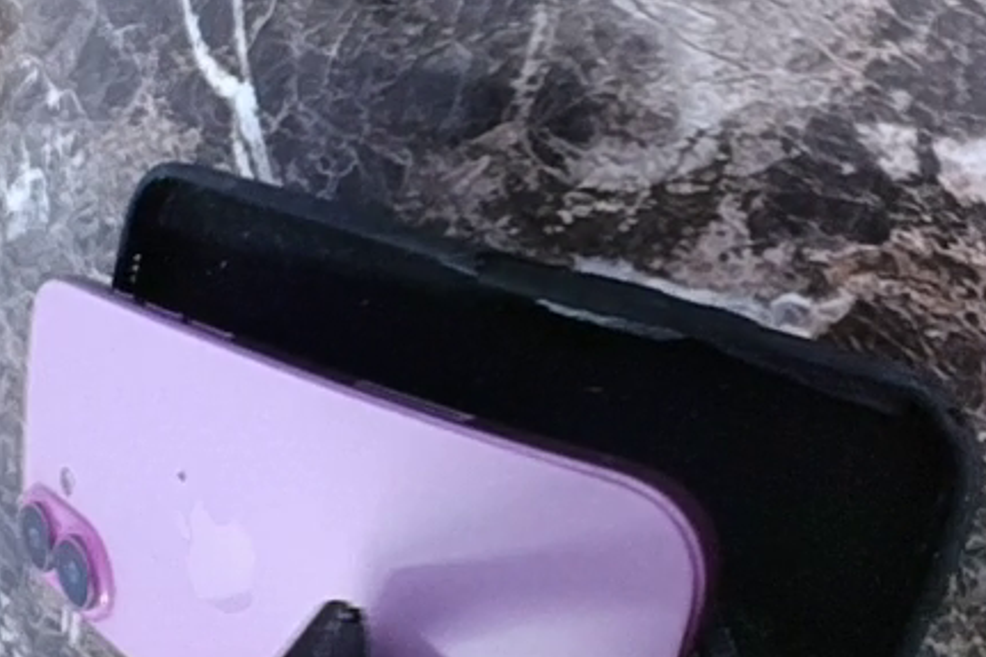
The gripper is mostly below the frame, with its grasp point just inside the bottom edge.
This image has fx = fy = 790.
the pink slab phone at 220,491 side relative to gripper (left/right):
left
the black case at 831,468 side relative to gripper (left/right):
right
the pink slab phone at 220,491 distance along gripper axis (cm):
2.0
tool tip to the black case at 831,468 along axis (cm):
1.3
